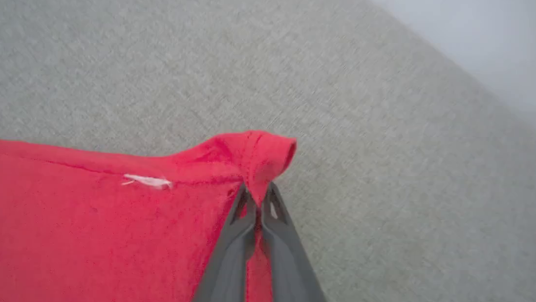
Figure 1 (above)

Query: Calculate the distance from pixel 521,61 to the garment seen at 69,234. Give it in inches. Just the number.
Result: 17.5
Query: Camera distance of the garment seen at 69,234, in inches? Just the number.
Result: 4.9
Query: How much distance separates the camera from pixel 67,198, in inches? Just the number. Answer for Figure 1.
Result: 5.1
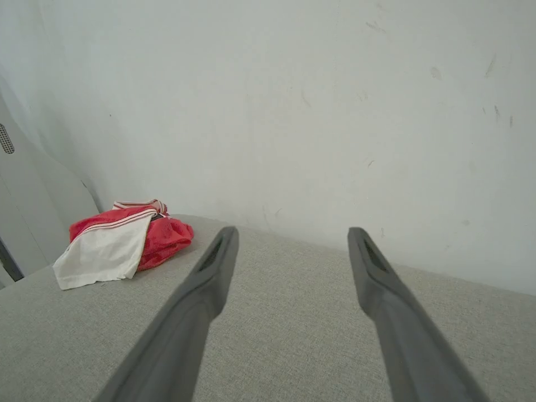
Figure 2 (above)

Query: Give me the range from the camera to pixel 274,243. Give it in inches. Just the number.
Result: 18.5
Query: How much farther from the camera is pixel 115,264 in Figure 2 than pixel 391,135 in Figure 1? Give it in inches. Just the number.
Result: 8.9
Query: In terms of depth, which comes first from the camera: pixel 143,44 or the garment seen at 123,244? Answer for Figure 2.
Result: garment seen at 123,244
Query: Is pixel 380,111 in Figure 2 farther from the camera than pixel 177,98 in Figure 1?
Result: Yes.
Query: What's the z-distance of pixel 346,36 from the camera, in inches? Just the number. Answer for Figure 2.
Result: 15.4
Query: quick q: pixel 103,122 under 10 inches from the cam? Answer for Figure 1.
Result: Yes.
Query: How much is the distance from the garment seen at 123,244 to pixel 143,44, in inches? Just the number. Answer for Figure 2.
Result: 18.6
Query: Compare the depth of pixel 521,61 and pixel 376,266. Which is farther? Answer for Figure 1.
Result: pixel 521,61
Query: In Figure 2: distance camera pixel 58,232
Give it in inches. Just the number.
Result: 38.8
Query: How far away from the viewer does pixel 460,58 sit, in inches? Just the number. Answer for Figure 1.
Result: 12.3
